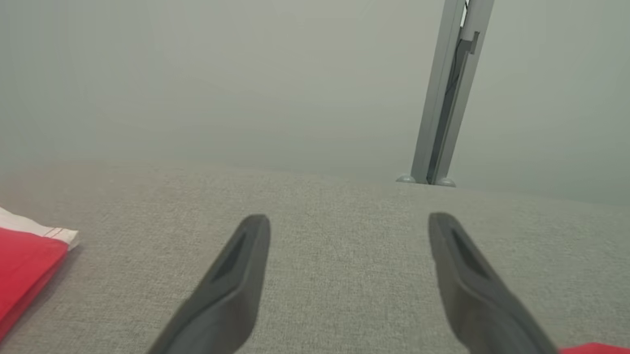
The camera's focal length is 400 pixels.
What's the spatial distance between the spot at (309, 79) and the spot at (479, 8)? (Unit: cm) Answer in a sentence.

The actual distance between the spot at (309, 79) and the spot at (479, 8) is close to 28.7 centimetres.

How far away does the spot at (479, 8) sit from the point where this was shot? (Unit: cm) Answer in a sentence.

Along the camera's viewing axis, the spot at (479, 8) is 60.0 centimetres out.

In this picture, how far from the camera is the spot at (309, 79)? (Unit: cm) Answer in a sentence.

From the viewpoint of this photo, the spot at (309, 79) is 67.1 centimetres away.

is the spot at (548, 310) nearer to camera compared to the spot at (323, 81)

yes

How far away from the viewer does the spot at (578, 352) sit? (Unit: cm) Answer in a sentence.

Along the camera's viewing axis, the spot at (578, 352) is 19.0 centimetres out.

As seen in the photo, which lies farther from the camera: the spot at (159, 277) or the spot at (492, 66)? Answer in a sentence.

Of the two, the spot at (159, 277) and the spot at (492, 66), the farther is the spot at (492, 66).

